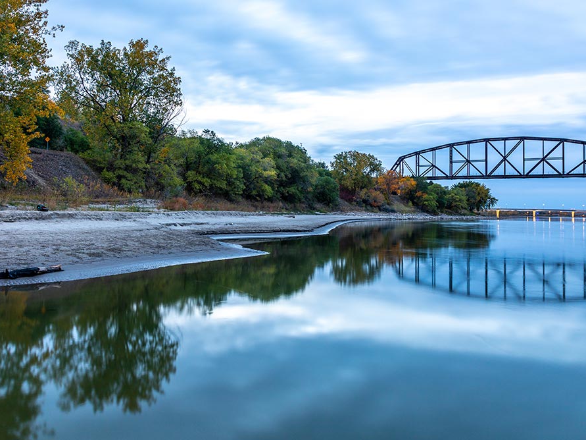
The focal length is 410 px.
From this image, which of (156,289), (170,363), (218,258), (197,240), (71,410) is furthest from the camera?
(197,240)

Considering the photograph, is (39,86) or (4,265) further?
(39,86)

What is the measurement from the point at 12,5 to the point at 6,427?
23141mm

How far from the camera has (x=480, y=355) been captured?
505 cm

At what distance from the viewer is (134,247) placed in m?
12.8

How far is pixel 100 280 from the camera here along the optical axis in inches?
352

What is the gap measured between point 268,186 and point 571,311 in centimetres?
4397

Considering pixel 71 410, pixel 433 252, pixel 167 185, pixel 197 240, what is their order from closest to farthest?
pixel 71 410
pixel 197 240
pixel 433 252
pixel 167 185

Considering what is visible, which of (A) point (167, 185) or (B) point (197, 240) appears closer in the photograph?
(B) point (197, 240)

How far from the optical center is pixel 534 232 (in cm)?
4223

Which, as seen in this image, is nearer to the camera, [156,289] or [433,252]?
[156,289]

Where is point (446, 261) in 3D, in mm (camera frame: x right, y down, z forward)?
(5742, 1541, 15299)

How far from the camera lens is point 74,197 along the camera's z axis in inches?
885

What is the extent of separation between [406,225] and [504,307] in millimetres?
44504

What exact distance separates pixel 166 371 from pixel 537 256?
18.0 meters

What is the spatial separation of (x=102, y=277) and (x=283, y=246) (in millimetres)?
10220

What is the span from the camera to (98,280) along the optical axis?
900 cm

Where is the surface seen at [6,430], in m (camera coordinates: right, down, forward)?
(-2.19, 1.61, 3.17)

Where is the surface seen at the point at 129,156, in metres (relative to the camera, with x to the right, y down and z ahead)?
(-12.45, -4.84, 31.47)

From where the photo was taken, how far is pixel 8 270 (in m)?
8.37

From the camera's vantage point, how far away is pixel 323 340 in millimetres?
5670

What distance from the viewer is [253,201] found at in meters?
49.8

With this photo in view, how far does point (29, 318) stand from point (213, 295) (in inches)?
122
